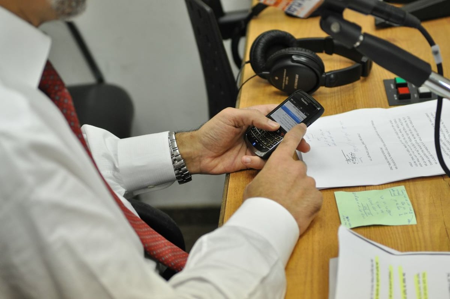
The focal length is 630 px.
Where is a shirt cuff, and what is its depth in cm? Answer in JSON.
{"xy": [268, 224], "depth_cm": 78.8}
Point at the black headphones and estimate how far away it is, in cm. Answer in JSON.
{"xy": [303, 62], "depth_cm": 101.5}
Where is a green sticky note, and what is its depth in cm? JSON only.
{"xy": [375, 207], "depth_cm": 83.8}
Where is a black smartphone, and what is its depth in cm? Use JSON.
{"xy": [286, 121], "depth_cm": 94.2}
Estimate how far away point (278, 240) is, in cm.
77.6
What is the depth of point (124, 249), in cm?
70.4
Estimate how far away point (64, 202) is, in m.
0.68
